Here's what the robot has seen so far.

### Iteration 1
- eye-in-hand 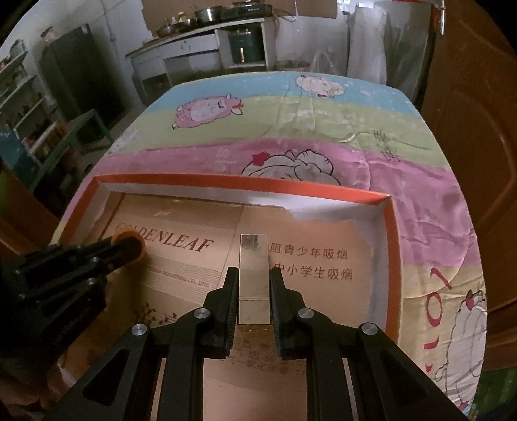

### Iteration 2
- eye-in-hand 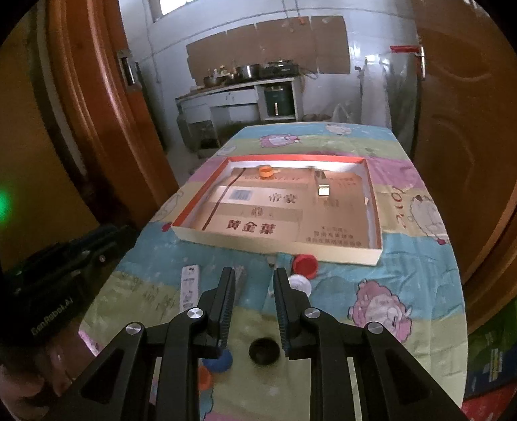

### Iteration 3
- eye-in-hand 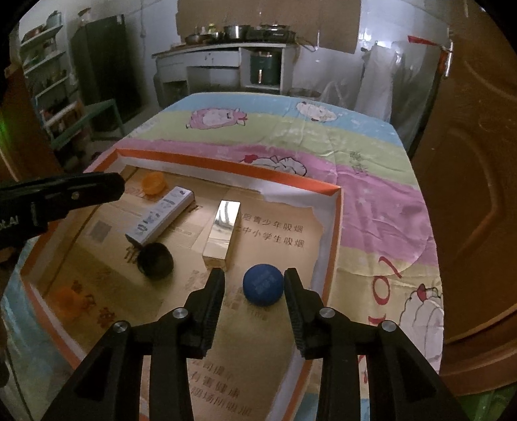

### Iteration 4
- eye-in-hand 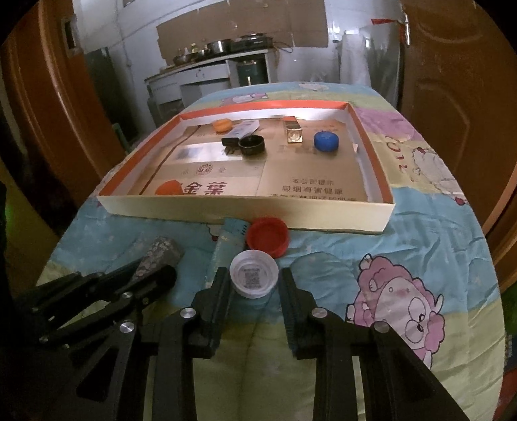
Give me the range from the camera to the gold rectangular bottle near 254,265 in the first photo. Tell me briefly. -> Its depth is about 117 millimetres.
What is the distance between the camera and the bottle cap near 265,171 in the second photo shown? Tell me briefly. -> It's 419 millimetres away.
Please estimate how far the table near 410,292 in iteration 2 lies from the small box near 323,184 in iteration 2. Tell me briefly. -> I'd say 212 millimetres.
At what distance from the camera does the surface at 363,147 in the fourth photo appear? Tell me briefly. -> Around 201 millimetres.
